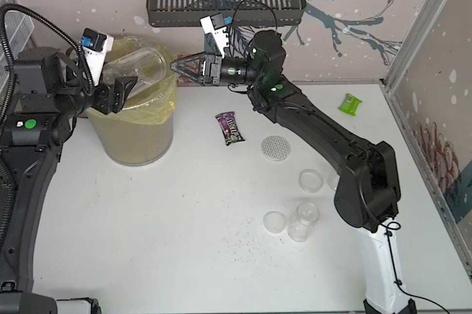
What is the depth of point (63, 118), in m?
0.534
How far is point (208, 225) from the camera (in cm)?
91.7
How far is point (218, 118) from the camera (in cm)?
112.9
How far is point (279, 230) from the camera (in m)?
0.904
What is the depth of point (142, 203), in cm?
96.1
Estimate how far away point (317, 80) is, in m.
1.279
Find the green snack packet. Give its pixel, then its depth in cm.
(349, 105), 115.8 cm
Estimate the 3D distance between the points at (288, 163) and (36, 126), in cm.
73.6
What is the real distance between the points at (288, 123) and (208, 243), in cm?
39.4
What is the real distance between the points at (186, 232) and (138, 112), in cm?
33.2
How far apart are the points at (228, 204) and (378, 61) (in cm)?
73.0
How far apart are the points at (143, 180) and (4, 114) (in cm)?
53.1
